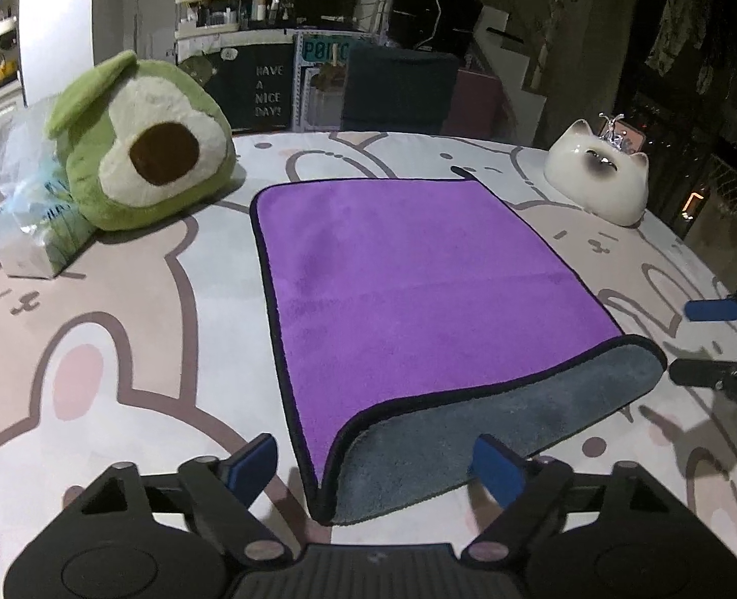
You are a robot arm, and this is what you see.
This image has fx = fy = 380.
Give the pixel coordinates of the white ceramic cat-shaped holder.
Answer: (599,181)
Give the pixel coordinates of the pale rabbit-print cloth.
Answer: (123,347)
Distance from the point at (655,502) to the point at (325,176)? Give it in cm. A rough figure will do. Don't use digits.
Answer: Forty-one centimetres
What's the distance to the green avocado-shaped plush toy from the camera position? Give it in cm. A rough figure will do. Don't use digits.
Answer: Twenty-seven centimetres
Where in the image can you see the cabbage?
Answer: Not in the image
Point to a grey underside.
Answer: (462,438)
